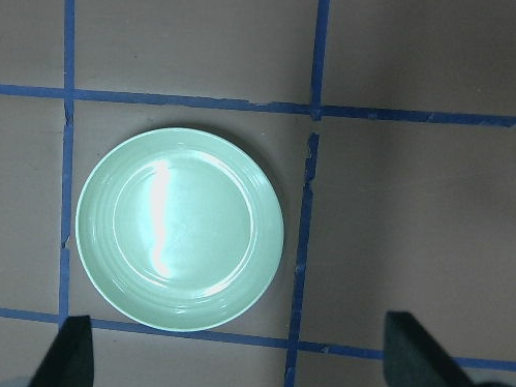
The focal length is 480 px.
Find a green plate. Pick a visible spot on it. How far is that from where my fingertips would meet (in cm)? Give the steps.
Where the fingertips would meet: at (234, 324), depth ≈ 16.0 cm
Green plate: at (179, 229), depth ≈ 48.1 cm
Ahead = object depth − fingertip depth = 48.1 − 16.0 = 32.1 cm
Right of the fingertips ≈ -3.1 cm
Down from the fingertips ≈ 2.1 cm
Total distance = √(ahead² + right² + down²) = √(32.1² + (-3.1)² + 2.1²) = 32.3 cm
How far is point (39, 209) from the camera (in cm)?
49.7
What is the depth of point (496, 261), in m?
0.461
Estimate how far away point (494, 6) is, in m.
0.429
